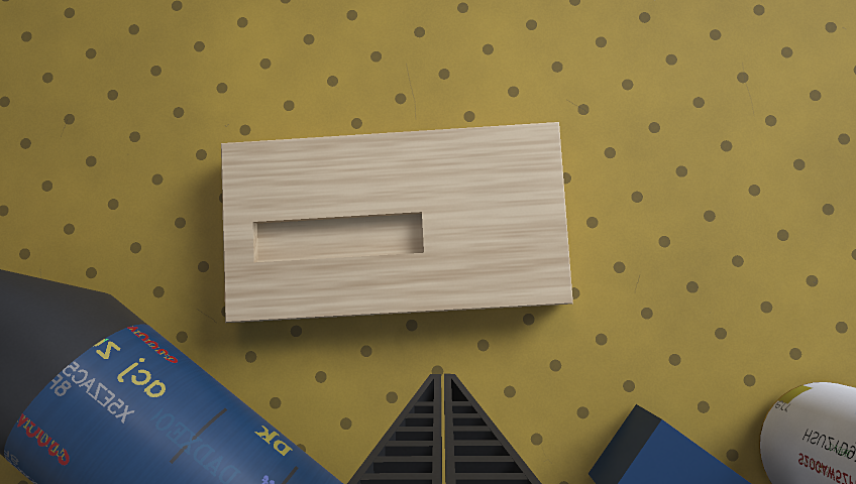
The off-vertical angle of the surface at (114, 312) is 8 degrees.
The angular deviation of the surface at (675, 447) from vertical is 90 degrees.
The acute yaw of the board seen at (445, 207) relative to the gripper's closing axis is 3 degrees.
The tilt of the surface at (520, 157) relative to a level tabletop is 0 degrees.
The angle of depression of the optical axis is 85 degrees.
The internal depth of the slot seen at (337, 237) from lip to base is 0.2 inches.
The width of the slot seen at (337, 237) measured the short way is 0.7 inches.
